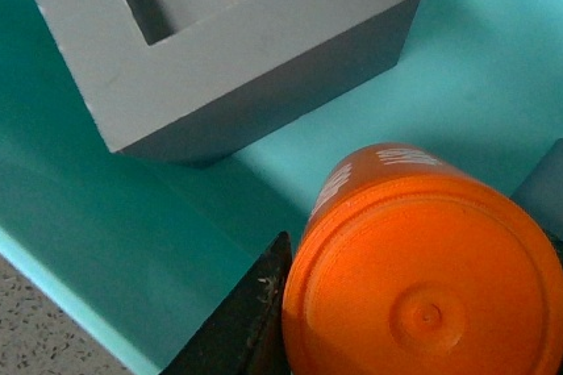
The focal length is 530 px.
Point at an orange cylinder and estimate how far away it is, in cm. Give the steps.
Pixel: (426, 304)
Endpoints: (295, 258), (561, 358)
Apparent size = √((561 − 295)² + (358 − 258)²) = 284 px
True size ≈ 4.4 cm
Depth = focal length × true size / apparent size = 530 × 4.4 / 284 = 8.2 cm
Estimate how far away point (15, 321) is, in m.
0.201
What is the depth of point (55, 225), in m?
0.123
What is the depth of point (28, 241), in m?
0.110
